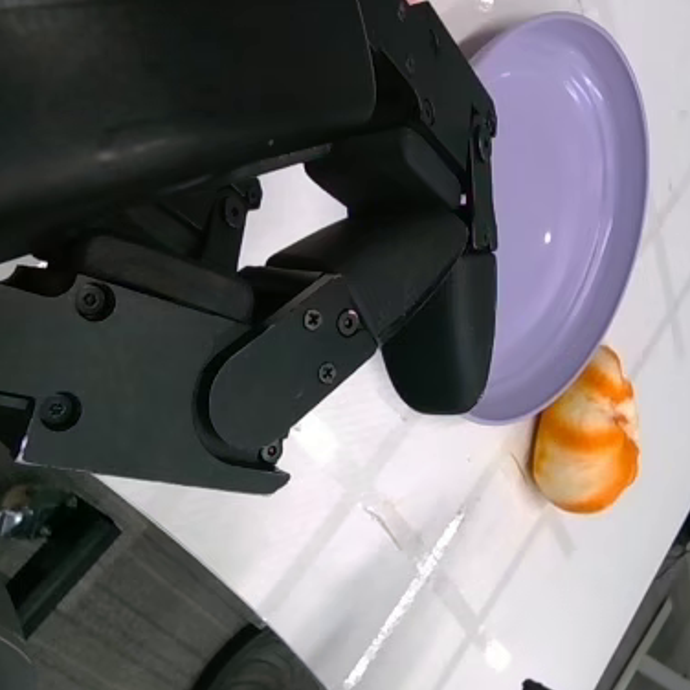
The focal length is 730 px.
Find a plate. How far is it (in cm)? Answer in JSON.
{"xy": [571, 127], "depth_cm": 39.2}
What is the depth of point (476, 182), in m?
0.137
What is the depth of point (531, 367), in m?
0.416
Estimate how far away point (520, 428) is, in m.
0.448
